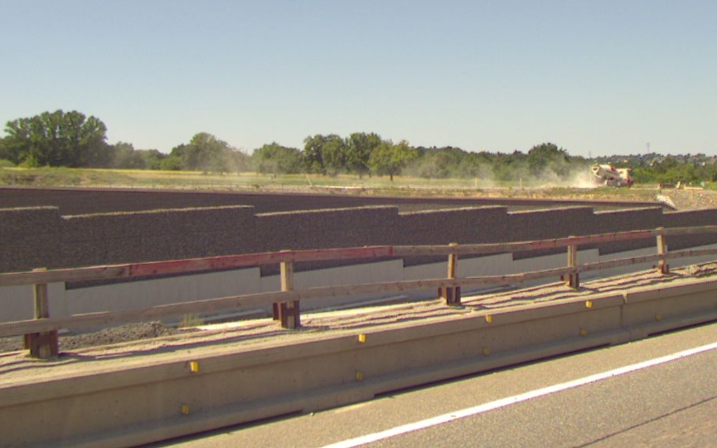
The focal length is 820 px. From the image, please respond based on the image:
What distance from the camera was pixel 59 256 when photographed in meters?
35.1

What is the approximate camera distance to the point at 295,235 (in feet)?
142

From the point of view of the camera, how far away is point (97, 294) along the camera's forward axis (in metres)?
35.9

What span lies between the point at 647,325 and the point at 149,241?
31493 millimetres

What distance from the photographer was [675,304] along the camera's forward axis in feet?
31.4

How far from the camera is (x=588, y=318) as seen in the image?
836cm

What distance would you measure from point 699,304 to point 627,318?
1.58m

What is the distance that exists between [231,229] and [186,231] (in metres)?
2.53

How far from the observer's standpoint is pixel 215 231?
40.1 m

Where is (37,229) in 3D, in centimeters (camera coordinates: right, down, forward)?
(-1351, 18, 3439)

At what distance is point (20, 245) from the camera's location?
34.0 meters

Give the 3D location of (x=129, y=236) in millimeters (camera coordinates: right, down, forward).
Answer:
(-10392, 538, 37129)

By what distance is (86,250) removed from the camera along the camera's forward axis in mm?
35861

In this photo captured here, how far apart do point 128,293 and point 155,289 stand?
49.4 inches

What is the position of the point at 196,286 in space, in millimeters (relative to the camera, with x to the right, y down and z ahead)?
(-7746, 2838, 39100)

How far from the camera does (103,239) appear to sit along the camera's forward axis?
36.3 metres

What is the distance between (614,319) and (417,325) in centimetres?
423
